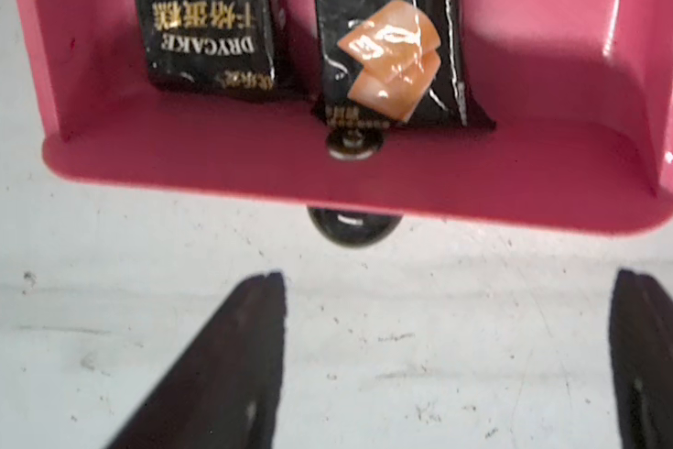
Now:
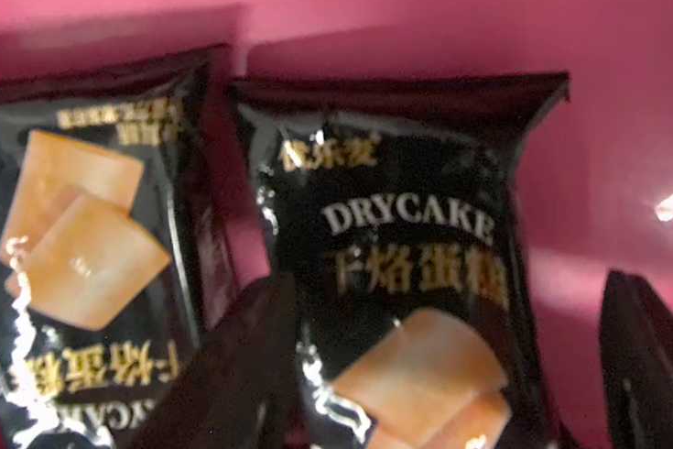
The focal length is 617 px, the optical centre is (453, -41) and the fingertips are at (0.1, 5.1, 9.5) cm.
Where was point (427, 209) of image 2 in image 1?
out of view
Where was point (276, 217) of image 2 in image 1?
out of view
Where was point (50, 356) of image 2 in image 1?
[176, 3]
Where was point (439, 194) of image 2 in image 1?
out of view
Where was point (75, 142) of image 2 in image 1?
out of view
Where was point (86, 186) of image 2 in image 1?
out of view
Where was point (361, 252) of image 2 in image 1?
out of view
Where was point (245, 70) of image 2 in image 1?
out of view
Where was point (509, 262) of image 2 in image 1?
out of view
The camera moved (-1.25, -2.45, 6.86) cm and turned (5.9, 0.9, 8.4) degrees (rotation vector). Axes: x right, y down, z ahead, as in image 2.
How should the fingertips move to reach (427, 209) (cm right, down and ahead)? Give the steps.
Same point in image 1: out of view, so can't triangulate
Depth by eye ≈ 9.6 cm
Right of the camera ≈ -0.4 cm
Down from the camera ≈ 3.6 cm
Offset = (right, down, depth) - fingertips = (-0.4, 3.6, 9.6) - (0.1, 5.1, 9.5) = (-0.5, -1.5, 0.1) cm
Would the fingertips close on that exact spot? maybe
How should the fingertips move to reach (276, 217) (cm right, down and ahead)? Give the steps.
Same point in image 1: out of view, so can't triangulate
Depth by eye ≈ 9.8 cm
Right of the camera ≈ -2.8 cm
Down from the camera ≈ 3.8 cm
Offset = (right, down, depth) - fingertips = (-2.8, 3.8, 9.8) - (0.1, 5.1, 9.5) = (-2.9, -1.3, 0.3) cm
Would the fingertips close on that exact spot? maybe
